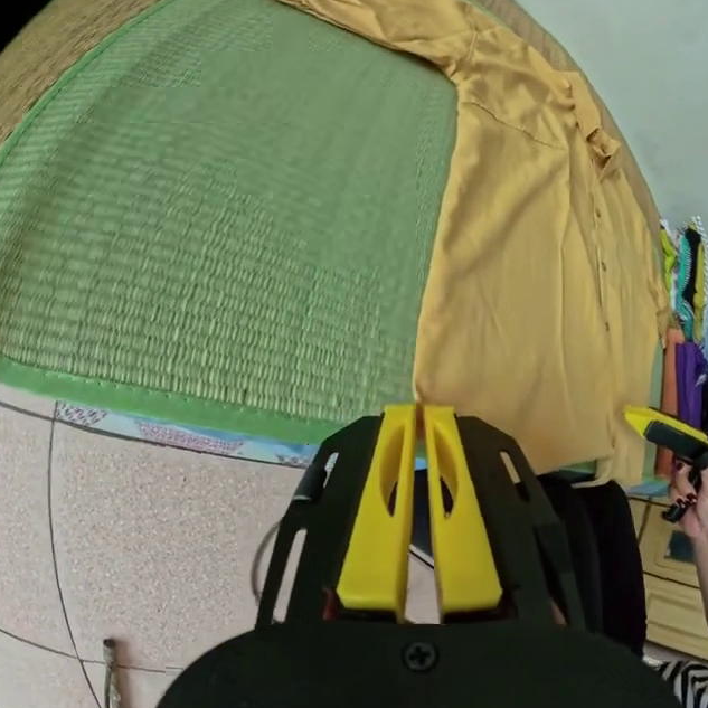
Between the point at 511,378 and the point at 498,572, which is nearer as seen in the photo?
the point at 498,572

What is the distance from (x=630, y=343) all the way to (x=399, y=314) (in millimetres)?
458

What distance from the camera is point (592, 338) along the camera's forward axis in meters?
0.309

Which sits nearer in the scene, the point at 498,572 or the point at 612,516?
the point at 498,572

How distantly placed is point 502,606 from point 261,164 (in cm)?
22.8

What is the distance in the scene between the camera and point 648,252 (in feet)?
1.685

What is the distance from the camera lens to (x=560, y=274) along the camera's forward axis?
28.7 centimetres

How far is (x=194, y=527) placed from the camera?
24.33 inches

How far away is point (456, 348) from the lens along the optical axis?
0.712 ft

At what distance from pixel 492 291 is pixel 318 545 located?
0.234 meters

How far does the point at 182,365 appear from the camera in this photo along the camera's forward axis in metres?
0.141

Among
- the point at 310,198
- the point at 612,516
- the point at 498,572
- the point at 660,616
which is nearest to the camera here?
the point at 498,572

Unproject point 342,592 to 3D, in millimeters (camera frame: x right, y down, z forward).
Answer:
(-5, 51, 56)

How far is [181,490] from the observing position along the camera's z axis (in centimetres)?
62.5

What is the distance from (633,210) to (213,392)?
82.5cm

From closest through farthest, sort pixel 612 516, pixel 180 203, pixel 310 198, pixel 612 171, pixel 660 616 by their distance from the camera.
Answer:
1. pixel 180 203
2. pixel 310 198
3. pixel 612 516
4. pixel 612 171
5. pixel 660 616

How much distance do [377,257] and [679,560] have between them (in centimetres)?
176.0

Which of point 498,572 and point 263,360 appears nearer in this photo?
point 498,572

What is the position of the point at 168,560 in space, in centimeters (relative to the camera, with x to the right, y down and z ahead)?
(-47.0, 44.5, 57.8)

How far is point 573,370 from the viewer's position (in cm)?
28.1

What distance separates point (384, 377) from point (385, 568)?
0.133 m

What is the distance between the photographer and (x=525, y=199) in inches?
10.74

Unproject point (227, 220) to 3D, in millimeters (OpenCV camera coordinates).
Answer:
(-70, -73, 161)
